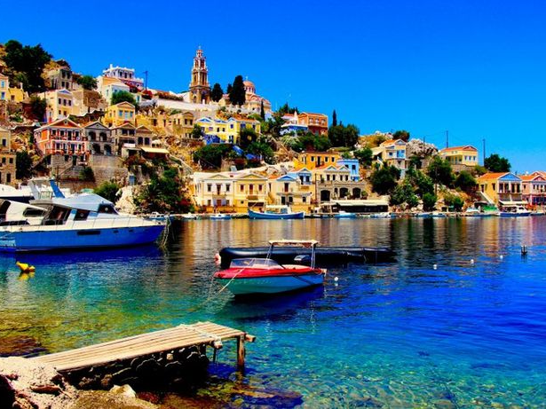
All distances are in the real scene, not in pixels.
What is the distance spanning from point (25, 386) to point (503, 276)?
27.3 m

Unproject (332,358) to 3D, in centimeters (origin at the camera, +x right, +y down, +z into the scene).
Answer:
(161, 418, 1522)

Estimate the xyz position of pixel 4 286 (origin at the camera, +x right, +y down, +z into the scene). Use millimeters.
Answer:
(-12934, 3941, 26713)

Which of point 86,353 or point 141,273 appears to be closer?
point 86,353

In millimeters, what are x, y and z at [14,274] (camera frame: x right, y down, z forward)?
(-14341, 3895, 30753)

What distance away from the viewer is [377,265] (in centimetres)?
3573

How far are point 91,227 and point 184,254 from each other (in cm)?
784

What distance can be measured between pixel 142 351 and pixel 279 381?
3.32m

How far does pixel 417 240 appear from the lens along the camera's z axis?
5337cm

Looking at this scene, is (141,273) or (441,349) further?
(141,273)

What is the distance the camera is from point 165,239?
48135 millimetres

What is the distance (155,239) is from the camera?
47.7 m

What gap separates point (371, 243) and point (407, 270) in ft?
54.4

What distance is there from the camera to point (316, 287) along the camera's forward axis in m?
26.4

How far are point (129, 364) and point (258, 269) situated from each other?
1123 cm

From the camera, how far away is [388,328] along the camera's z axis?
18.7 metres

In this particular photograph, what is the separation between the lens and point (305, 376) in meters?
13.8

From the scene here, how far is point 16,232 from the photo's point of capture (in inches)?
1578

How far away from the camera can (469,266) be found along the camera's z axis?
3479 centimetres

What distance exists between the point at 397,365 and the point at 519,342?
16.0 feet

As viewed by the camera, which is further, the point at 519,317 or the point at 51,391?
the point at 519,317

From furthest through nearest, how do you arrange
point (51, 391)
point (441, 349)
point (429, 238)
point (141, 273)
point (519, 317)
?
1. point (429, 238)
2. point (141, 273)
3. point (519, 317)
4. point (441, 349)
5. point (51, 391)

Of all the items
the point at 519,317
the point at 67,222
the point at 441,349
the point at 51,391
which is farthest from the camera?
the point at 67,222
